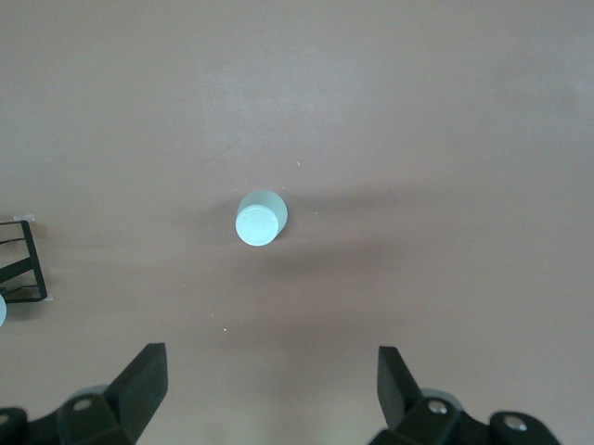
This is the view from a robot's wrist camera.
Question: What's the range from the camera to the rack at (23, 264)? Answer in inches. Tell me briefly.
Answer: Depth: 21.4 in.

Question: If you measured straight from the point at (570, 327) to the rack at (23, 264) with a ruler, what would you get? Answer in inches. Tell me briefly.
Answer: approx 35.0 in

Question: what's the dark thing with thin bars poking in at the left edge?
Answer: it looks like part of a black open frame or rack, though most of it is out of view.

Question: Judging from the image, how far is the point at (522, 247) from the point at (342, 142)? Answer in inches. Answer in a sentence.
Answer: It comes to 13.2 in.

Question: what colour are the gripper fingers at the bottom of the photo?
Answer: they're black.

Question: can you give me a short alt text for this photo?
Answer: a robot gripper's view of a plain greyish surface with a small light blue cylindrical object near the middle and part of a black frame at the left edge.

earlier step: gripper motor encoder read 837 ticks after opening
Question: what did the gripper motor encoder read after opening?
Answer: it read 837 ticks.

